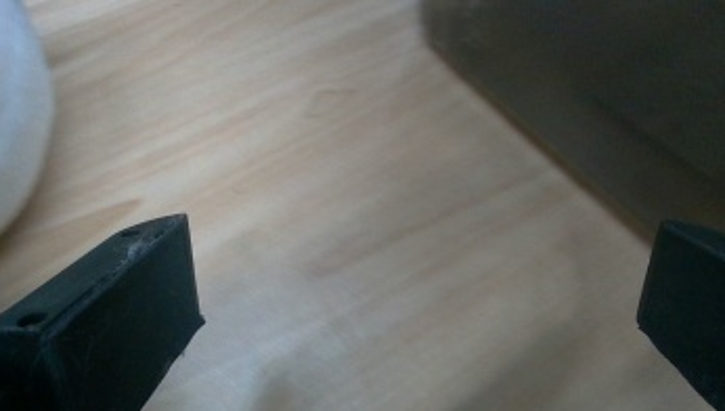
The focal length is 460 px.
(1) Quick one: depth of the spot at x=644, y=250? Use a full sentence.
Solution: Along the camera's viewing axis, the spot at x=644, y=250 is 13.2 cm out.
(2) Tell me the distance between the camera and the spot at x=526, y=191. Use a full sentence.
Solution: The estimated depth of the spot at x=526, y=191 from the camera is 14.5 cm.
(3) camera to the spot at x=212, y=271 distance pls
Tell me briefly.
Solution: The depth of the spot at x=212, y=271 is 13.5 cm.
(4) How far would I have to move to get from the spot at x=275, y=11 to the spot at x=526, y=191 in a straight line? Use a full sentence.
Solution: The Euclidean distance from the spot at x=275, y=11 to the spot at x=526, y=191 measures 13.4 cm.
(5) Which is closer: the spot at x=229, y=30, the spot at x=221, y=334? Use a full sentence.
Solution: Between the spot at x=229, y=30 and the spot at x=221, y=334, the lens is nearest to the spot at x=221, y=334.
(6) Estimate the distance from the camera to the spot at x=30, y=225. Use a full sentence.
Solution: The distance from the camera to the spot at x=30, y=225 is 14.7 cm.
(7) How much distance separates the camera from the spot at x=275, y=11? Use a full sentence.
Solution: By my estimate, the spot at x=275, y=11 is 20.3 cm from the camera.
